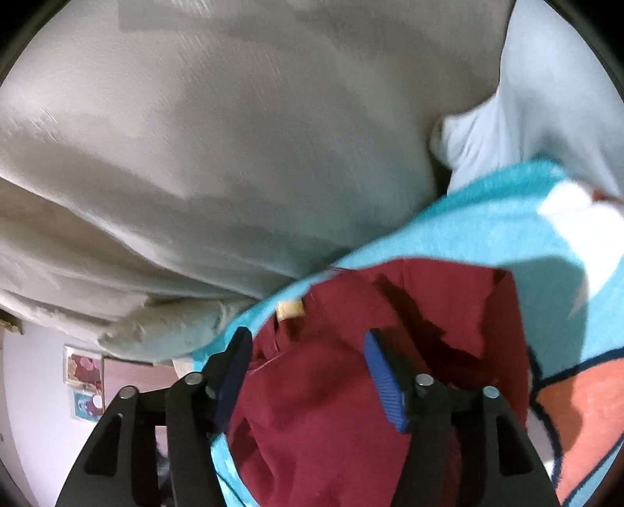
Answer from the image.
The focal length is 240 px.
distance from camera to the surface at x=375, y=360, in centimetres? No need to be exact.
10
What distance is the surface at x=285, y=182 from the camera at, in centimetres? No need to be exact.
19
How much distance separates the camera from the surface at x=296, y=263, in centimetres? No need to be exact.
33
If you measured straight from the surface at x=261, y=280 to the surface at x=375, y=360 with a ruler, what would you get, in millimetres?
322
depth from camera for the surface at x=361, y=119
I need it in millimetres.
135
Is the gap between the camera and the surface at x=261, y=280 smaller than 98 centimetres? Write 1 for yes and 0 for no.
1
